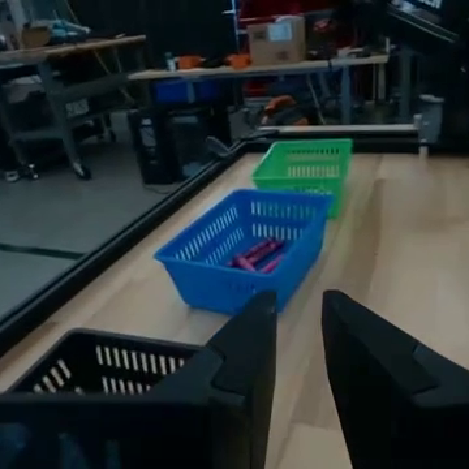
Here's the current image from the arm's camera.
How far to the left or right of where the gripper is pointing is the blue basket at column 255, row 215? Estimate: 2.6 cm to the left.
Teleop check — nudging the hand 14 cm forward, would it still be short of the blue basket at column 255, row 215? yep
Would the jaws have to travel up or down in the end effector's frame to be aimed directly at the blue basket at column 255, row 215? Move the gripper down.
